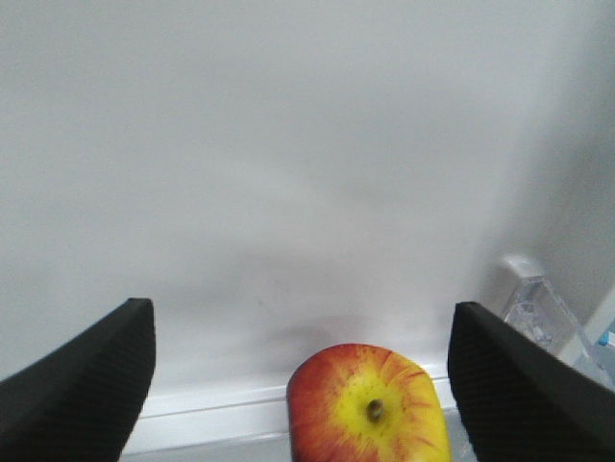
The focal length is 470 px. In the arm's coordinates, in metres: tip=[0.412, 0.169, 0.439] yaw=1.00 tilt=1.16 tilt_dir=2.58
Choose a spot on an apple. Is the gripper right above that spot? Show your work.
Apple: at (363, 404)
Going straight down, the gripper lands at: (307, 455)
Error right in the image ≈ 0.022 m
Error up in the image ≈ 0.019 m
Image right, in the arm's axes = (cos(yaw), sin(yaw)) = (cos(1.00), sin(1.00)) = (0.540, 0.841)
Image up, in the arm's axes = (-sin(yaw), cos(yaw)) = (-0.841, 0.540)
Move = error right * image right + error up * image up = 0.022 * (0.540, 0.841) + 0.019 * (-0.841, 0.540) = (-0.004, 0.029) m
New position = tip + move = (0.412, 0.169) + (-0.004, 0.029) = (0.408, 0.198) m
Length of the move = sqrt((-0.004)^2 + 0.029^2) = 0.029 m
Lined up (within 0.02 m)? 0.029 >= 0.02, so no
